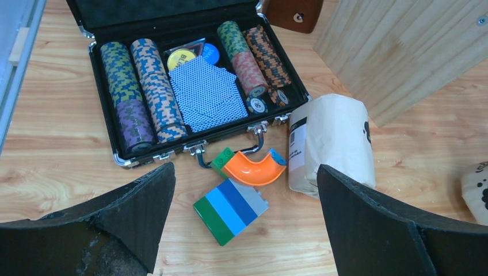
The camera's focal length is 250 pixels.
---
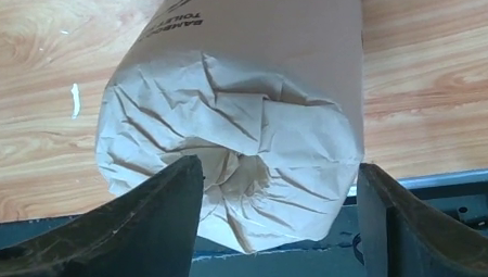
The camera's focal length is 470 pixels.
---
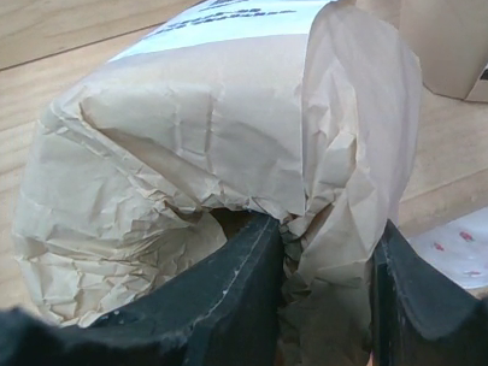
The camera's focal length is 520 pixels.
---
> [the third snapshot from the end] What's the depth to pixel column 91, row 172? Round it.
34 cm.
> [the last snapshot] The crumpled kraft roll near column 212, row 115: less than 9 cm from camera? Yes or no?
No.
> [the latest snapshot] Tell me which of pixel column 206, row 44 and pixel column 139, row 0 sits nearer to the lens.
Pixel column 206, row 44.
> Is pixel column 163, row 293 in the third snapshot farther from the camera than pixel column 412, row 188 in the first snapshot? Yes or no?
No.
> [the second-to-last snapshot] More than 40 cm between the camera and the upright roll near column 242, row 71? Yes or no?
No.
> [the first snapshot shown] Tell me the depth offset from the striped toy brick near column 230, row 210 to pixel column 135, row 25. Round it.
7 cm.
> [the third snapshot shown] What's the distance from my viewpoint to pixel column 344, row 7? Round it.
14 cm.
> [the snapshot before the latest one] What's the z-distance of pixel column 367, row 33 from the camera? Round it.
25 cm.
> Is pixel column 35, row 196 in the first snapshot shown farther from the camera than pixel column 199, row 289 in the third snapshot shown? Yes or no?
Yes.
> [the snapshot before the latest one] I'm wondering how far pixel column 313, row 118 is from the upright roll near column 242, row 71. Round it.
3 cm.
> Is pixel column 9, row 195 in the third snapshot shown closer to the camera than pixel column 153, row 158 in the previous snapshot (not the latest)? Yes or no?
No.
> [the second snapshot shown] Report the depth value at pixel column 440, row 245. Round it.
8 cm.
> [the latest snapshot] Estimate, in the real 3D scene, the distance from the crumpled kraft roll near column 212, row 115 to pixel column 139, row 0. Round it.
22 cm.
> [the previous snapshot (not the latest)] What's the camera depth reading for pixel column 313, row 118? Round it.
15 cm.
